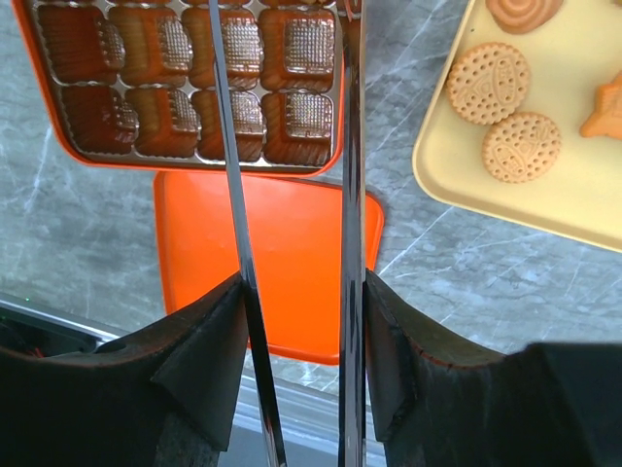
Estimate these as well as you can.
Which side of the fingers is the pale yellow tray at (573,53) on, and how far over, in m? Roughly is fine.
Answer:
0.16 m to the right.
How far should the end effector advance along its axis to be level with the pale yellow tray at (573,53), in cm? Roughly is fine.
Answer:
~15 cm.
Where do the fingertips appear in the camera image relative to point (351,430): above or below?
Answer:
Above.
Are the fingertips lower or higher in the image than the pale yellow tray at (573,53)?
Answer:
Lower.
